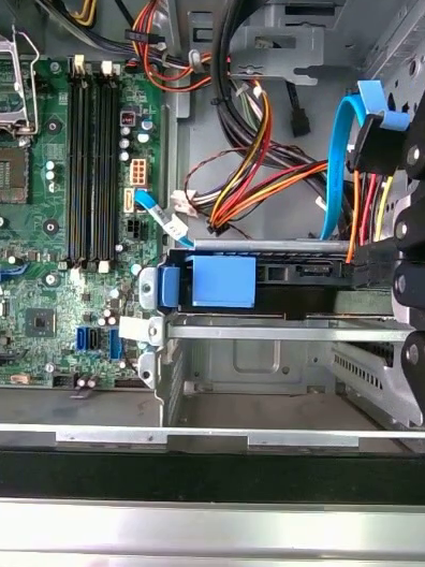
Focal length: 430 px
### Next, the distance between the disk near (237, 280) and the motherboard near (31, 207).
210 millimeters or so.

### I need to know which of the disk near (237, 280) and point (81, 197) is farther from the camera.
The more distant is point (81, 197).

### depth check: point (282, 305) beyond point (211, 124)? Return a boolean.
false

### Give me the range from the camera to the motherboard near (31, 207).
It's roughly 317 millimeters from the lens.

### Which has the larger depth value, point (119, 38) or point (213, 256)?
point (119, 38)

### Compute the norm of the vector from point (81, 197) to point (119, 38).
129 millimeters or so.

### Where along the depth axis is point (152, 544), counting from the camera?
Point (152, 544) sits about 335 millimeters away.

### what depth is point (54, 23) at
Estimated at 327 millimeters.

